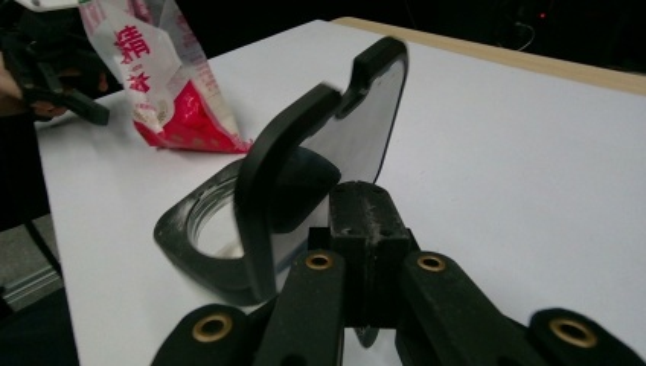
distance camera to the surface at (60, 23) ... 357 mm
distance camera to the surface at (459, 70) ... 407 mm
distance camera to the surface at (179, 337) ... 54 mm
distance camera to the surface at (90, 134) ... 414 mm
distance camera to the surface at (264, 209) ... 80 mm
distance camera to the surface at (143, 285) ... 234 mm
